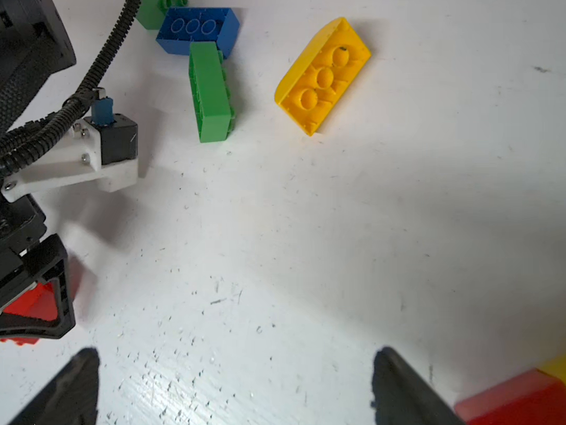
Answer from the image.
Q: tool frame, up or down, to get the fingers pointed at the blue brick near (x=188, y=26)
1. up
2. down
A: 1
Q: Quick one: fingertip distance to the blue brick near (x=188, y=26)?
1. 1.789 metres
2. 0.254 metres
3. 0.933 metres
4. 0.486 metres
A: 2
